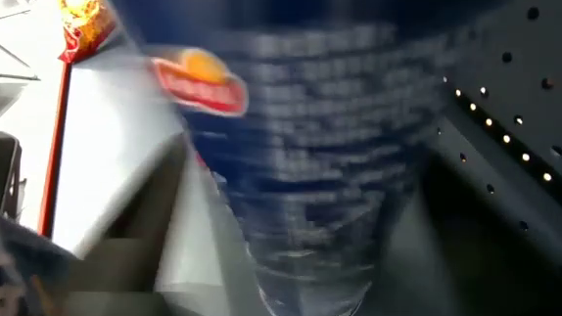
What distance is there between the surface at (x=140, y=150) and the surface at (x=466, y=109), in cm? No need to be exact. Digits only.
27
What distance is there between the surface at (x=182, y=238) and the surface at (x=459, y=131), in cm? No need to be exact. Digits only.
21
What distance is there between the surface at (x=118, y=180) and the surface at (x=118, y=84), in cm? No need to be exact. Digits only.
13
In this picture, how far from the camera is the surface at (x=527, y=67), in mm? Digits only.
180
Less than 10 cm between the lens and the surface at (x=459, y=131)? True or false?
false
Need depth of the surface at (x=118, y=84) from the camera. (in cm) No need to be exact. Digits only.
35
